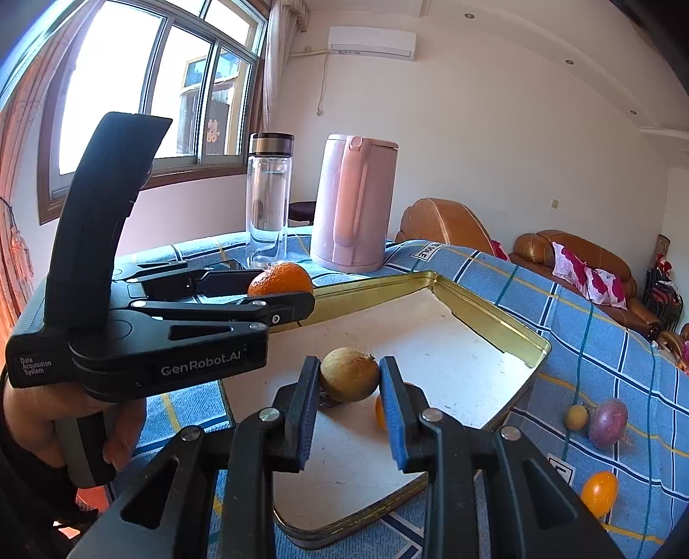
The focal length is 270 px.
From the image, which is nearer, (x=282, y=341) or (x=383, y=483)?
(x=383, y=483)

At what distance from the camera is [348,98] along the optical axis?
1.930 m

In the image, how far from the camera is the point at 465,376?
9.14 inches

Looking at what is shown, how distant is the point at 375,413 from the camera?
18.6 cm

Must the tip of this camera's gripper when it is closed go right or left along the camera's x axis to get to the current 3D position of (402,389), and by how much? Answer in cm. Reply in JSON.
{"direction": "right", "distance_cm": 1.8}

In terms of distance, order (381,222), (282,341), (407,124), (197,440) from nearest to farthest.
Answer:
(197,440)
(282,341)
(381,222)
(407,124)

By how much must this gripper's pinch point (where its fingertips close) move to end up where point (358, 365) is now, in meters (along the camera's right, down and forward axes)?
(0.003, -0.008, -0.023)

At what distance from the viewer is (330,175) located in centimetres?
38.9

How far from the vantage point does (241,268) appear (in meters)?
0.388

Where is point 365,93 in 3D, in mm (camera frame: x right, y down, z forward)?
(165, -1856, 1888)

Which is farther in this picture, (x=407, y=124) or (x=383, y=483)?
(x=407, y=124)

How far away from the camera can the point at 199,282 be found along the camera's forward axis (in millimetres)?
159

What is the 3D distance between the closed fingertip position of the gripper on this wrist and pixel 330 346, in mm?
125

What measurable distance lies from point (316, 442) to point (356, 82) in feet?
8.736

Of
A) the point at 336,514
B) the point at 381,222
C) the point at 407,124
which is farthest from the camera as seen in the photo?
the point at 407,124

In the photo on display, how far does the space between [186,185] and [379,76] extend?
1927 millimetres

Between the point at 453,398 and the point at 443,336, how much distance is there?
0.306 ft

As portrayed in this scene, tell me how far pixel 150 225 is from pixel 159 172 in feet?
0.927

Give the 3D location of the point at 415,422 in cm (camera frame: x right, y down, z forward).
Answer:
(2.1, 3.9, 7.2)

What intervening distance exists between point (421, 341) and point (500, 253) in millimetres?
1818

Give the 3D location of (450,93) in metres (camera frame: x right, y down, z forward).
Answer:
(0.941, -1.860, 1.763)

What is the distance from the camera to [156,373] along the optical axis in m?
0.069

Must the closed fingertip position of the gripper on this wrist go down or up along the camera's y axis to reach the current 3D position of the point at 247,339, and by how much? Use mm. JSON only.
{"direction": "up", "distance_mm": 20}

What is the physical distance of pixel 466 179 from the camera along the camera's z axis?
2.120m

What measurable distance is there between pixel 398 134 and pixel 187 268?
244.3 centimetres

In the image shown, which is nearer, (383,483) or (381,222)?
(383,483)

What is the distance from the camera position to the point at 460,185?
2.156 metres
